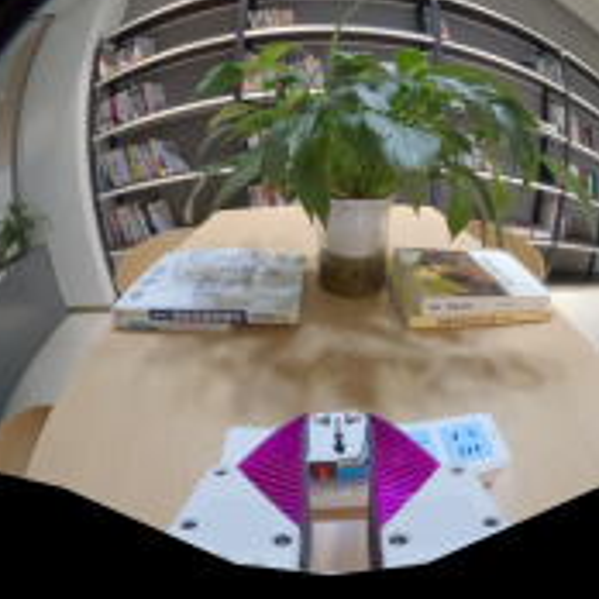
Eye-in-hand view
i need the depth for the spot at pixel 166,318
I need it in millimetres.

The camera is 352 mm from the spot at pixel 166,318.

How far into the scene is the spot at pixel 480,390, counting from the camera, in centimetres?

24.1 cm, roughly.

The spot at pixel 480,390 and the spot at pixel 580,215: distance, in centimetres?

The distance is about 292.5 cm.

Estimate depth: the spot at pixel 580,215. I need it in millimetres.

I'd estimate 1731 mm.

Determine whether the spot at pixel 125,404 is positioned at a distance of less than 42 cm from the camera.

yes

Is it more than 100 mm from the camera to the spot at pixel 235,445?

yes

